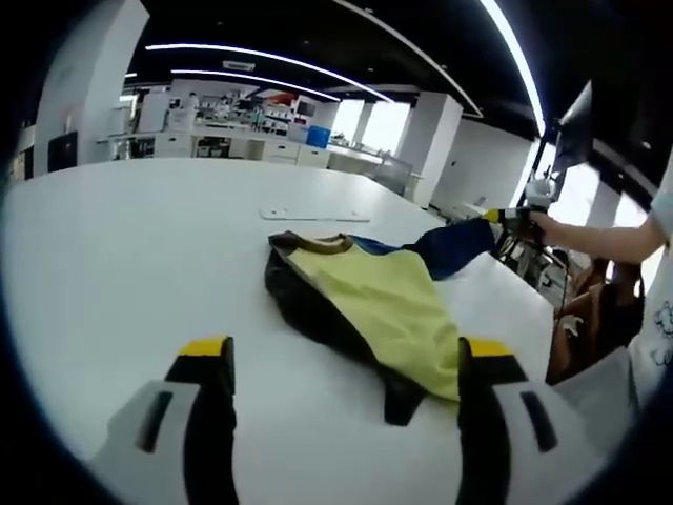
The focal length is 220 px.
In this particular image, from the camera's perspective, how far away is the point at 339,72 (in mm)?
4148

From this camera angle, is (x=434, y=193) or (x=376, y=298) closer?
(x=376, y=298)

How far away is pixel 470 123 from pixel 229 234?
5.63 meters

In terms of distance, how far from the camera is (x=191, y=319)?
0.623 ft

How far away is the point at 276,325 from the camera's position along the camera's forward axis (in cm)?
22.7

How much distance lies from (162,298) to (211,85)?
22.654 feet

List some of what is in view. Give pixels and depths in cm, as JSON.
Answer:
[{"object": "thin pale flat strip", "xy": [313, 215], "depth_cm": 52.5}]

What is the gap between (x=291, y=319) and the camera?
0.24 metres

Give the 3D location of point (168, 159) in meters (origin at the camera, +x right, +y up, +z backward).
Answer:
(-0.746, 0.367, -0.663)

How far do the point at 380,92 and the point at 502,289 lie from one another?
19.913 ft

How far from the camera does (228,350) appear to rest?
87 mm

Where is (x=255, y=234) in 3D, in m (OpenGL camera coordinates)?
(-0.163, 0.022, -0.379)

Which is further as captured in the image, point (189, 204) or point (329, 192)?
point (329, 192)

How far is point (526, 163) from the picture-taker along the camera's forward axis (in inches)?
126.00

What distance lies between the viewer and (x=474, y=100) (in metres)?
3.22

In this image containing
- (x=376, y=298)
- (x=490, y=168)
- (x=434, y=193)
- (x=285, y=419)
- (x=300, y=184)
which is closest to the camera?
(x=285, y=419)

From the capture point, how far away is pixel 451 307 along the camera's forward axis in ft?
1.15

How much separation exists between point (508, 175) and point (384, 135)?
335.1 cm
